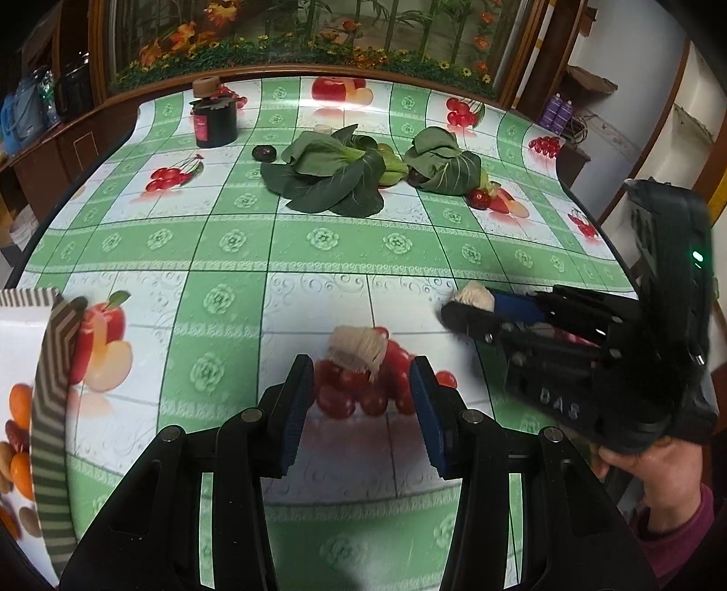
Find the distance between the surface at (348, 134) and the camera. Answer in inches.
10.3 in
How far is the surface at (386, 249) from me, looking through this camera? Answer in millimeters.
211 mm
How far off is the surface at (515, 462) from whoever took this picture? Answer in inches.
2.4 in
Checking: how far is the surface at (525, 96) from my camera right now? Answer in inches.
39.2 in
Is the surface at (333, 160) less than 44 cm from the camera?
yes
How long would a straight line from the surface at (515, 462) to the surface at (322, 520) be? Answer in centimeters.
9.6 cm
